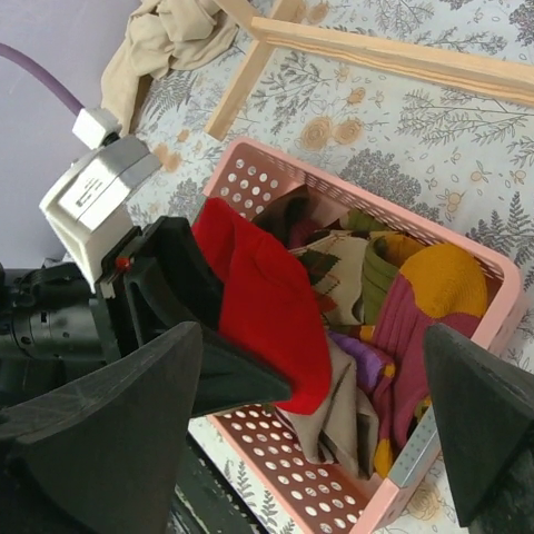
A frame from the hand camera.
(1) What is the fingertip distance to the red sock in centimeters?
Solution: 15.0
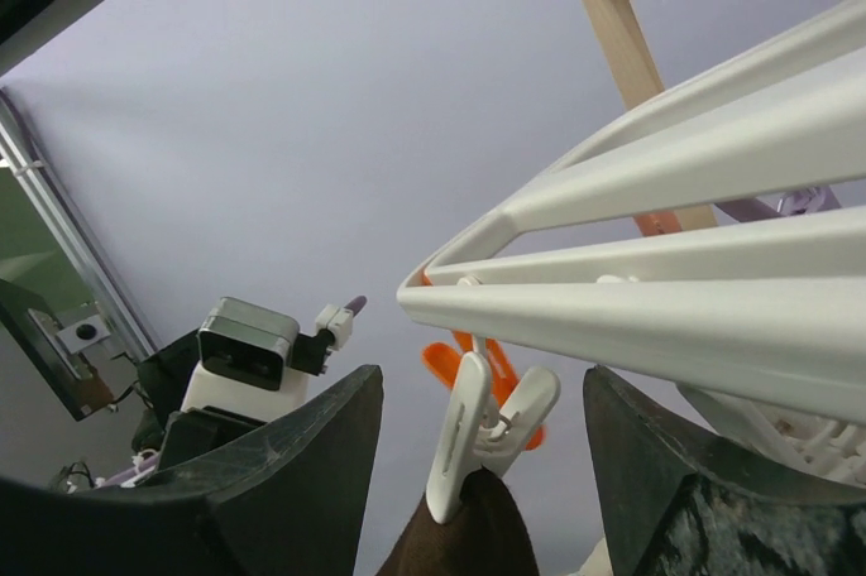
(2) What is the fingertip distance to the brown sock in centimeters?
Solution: 6.3
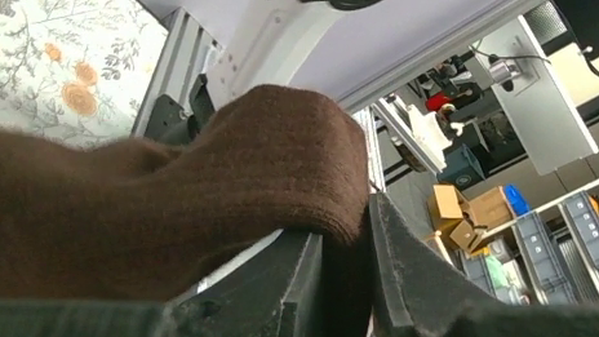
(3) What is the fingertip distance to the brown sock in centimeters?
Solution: 5.3
